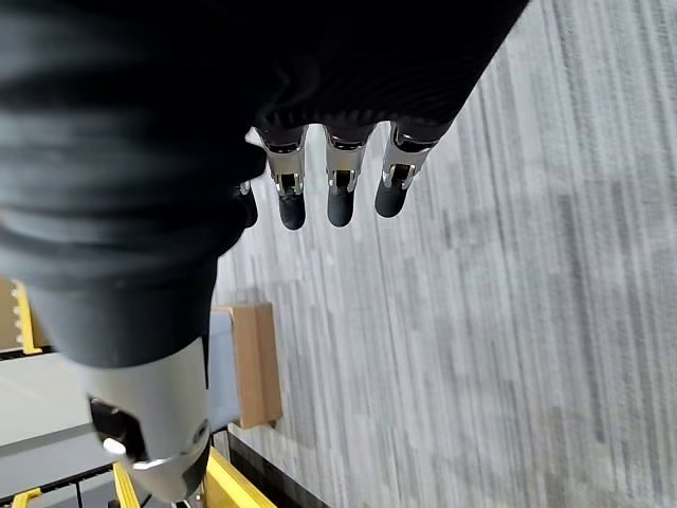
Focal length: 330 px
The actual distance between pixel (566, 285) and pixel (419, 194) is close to 282 mm.
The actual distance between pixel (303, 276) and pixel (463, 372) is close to 488 mm.
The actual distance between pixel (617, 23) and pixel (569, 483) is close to 660 mm.
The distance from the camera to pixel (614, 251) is 449 mm.
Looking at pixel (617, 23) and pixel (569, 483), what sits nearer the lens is pixel (617, 23).
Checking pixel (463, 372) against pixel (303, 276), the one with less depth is pixel (463, 372).
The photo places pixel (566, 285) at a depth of 495 mm.
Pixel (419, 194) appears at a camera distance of 640 mm.
